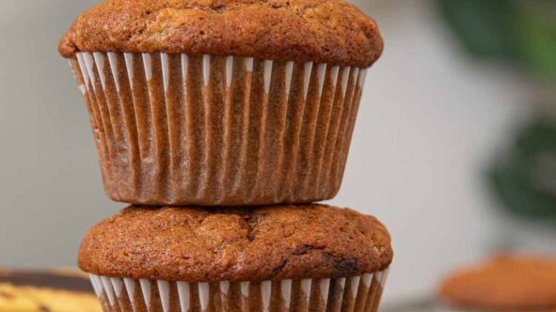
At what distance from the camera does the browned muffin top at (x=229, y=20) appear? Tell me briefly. That's 0.380 metres.
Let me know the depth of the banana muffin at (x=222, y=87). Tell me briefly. 0.386 metres from the camera.
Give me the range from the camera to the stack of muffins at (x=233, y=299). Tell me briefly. That's 0.390 metres.
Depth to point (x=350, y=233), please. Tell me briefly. Close to 0.396 metres.
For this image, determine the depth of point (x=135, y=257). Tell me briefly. Around 0.388 metres.
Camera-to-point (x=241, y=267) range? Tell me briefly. Depth: 0.381 metres.
